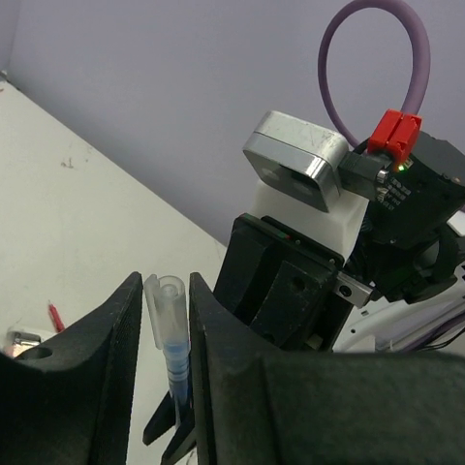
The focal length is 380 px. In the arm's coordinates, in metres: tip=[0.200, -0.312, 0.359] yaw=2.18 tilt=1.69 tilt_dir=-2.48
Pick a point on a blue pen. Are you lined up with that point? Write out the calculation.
Blue pen: pixel (164, 293)
Where the gripper would land if lowered vertically: below the picture
Gap right in the picture: about -0.004 m
Gap up in the picture: about -0.009 m (measured parallel to the ground, though from here the point appears above the landing spot)
Picture right, in the arm's axes = (cos(yaw), sin(yaw)) = (cos(2.18), sin(2.18)) = (-0.572, 0.820)
Picture up, in the arm's axes = (-sin(yaw), cos(yaw)) = (-0.820, -0.572)
Move = gap right * picture right + gap up * picture up = -0.004 * (-0.572, 0.820) + (-0.009) * (-0.820, -0.572) = (0.010, 0.002) m
New position = tip + move = (0.200, -0.312) + (0.010, 0.002) = (0.210, -0.310) m
Length of the move = sqrt(0.010^2 + 0.002^2) = 0.010 m
Lined up (within 0.02 m)? 0.010 < 0.02, so yes
